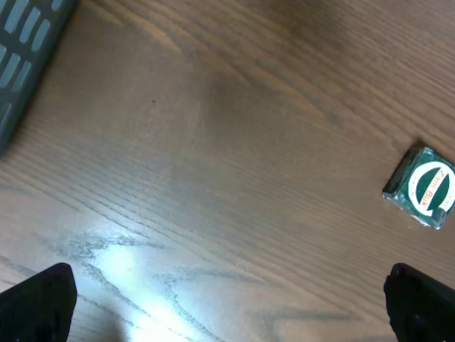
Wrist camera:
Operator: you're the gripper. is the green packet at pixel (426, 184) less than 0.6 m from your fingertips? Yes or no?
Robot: yes
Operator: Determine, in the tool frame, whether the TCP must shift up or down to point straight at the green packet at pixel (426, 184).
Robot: down
